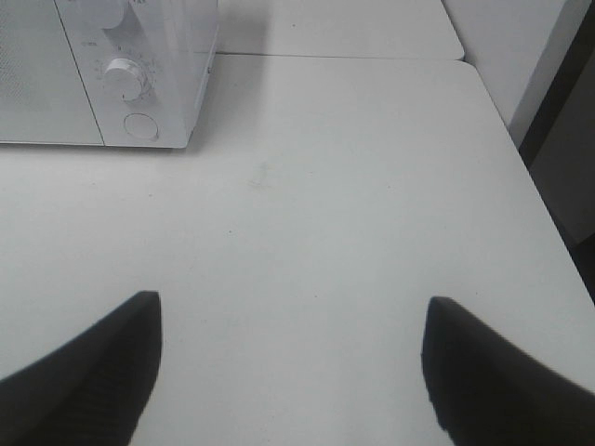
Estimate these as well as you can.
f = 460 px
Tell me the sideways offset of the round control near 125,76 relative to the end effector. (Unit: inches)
left: 6.1 in
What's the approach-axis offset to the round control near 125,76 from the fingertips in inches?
14.0 in
